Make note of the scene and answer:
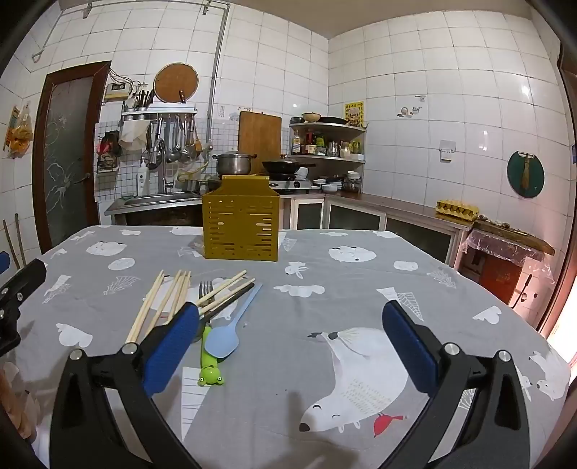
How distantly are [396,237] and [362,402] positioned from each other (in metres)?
0.57

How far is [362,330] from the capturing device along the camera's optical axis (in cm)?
24.7

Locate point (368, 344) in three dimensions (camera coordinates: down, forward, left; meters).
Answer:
(0.124, 0.223, -0.090)

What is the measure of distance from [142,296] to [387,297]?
15.03 inches

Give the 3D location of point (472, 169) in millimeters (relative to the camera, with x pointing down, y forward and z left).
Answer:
(-508, 1195, -1379)

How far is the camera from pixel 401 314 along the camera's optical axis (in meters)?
0.09

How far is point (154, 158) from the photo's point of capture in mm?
1121

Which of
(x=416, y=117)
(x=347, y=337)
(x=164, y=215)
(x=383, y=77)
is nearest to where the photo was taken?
(x=347, y=337)

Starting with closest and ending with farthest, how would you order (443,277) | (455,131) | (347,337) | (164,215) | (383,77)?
(347,337)
(443,277)
(164,215)
(455,131)
(383,77)

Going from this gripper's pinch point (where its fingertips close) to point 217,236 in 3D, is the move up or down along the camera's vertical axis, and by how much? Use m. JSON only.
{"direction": "up", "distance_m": 0.037}

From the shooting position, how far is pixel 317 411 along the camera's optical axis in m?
0.14

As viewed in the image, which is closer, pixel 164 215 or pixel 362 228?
pixel 164 215

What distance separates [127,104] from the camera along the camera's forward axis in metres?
1.06

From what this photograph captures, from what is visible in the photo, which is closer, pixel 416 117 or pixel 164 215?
pixel 164 215

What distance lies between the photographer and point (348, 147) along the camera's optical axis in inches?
76.93

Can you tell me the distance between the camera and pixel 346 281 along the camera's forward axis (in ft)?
1.22

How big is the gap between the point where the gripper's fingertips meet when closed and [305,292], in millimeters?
211

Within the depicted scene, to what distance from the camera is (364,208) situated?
1453mm

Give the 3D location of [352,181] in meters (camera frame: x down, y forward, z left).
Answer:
(-0.523, 2.010, -0.595)

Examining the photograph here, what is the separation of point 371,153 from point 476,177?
1.03m

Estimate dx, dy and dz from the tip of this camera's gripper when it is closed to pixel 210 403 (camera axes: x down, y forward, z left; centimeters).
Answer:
(10.5, 1.0, 6.8)

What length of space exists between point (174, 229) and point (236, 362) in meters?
0.50

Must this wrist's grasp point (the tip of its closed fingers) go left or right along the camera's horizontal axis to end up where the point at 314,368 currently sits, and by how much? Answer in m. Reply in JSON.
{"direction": "right", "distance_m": 0.023}

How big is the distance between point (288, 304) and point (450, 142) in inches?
71.48

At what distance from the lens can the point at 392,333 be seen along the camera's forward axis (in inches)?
3.50

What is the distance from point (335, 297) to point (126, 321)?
0.985 feet

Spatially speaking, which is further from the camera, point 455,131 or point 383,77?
point 383,77
